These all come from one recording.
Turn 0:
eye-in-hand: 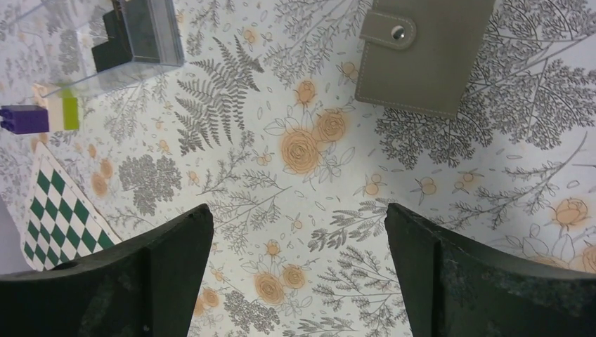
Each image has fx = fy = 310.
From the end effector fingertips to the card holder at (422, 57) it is 0.148m.
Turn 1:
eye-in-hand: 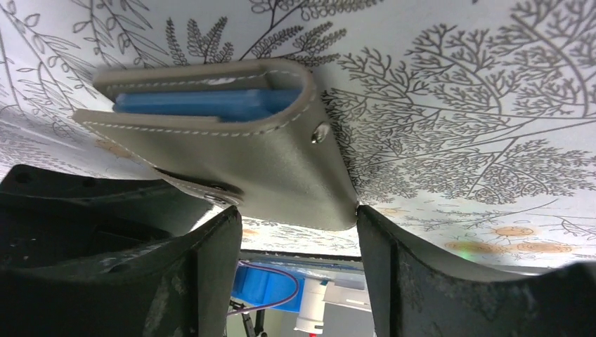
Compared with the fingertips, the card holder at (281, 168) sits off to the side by 0.005m to the left.
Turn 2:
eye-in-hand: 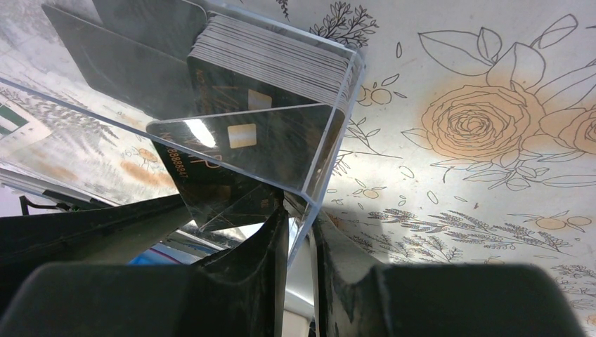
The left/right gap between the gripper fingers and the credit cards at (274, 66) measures 0.009m to the left.
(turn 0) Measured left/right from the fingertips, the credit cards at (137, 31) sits 0.172m to the left.
